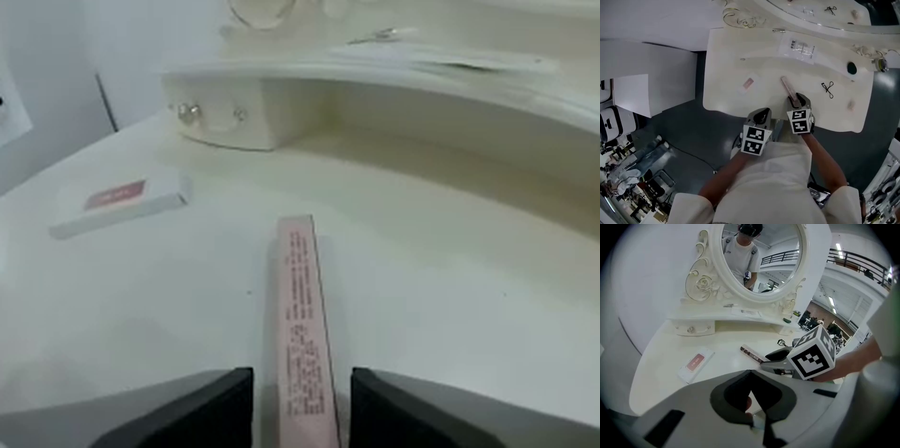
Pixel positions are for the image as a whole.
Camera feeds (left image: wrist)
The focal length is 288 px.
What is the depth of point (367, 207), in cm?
20.4
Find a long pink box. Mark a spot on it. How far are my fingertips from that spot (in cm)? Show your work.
Where the fingertips would meet: at (289, 364), depth: about 10.7 cm
Long pink box: at (301, 322), depth: about 12.2 cm
Forward = object depth - fingertip depth = 12.2 - 10.7 = 1.5 cm
Right of the fingertips: about 0.5 cm
Down from the fingertips: about -1.2 cm
Straight-line distance = sqrt(forward^2 + right^2 + down^2) = sqrt(1.5^2 + 0.5^2 + (-1.2)^2) = 2.0 cm
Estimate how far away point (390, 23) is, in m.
0.238
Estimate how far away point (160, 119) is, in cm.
41.3
